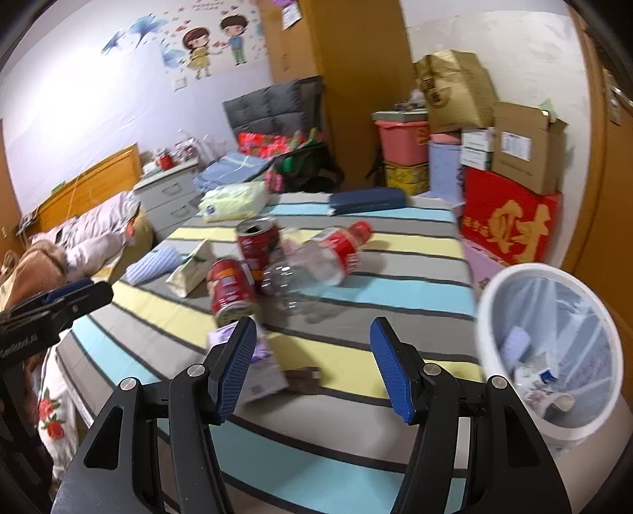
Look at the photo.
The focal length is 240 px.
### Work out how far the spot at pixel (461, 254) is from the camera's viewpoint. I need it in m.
It's 0.284 m away.

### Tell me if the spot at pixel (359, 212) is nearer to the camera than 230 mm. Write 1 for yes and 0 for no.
0

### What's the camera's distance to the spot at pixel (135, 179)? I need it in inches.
48.4 in from the camera.

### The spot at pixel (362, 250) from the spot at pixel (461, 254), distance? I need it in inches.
Around 5.5 in.

